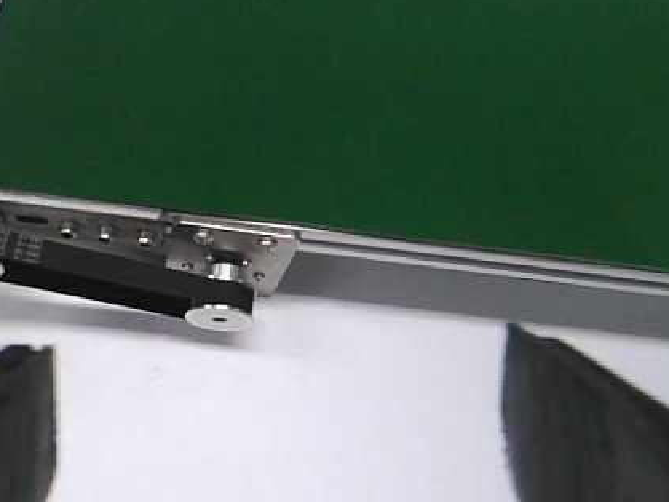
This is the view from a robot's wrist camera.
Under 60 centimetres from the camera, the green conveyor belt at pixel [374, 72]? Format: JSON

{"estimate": true}

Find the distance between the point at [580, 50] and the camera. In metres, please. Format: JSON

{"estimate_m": 0.357}

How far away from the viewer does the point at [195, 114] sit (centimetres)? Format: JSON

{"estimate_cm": 30.3}

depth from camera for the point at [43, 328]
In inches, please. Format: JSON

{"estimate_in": 12.9}

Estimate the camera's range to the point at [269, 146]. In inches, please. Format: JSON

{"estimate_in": 12.0}

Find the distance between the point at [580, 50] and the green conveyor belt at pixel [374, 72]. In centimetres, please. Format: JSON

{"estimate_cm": 9.8}

